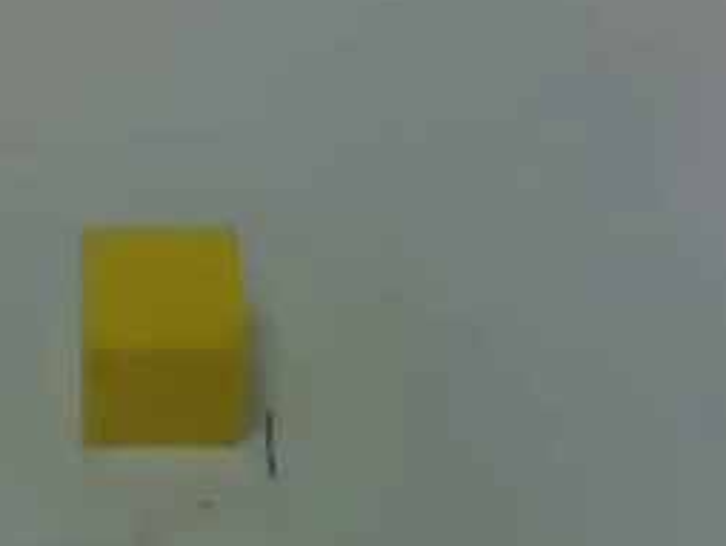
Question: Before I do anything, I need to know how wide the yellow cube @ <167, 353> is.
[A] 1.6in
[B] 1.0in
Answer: [A]

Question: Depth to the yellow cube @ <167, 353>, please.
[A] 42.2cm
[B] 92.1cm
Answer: [A]

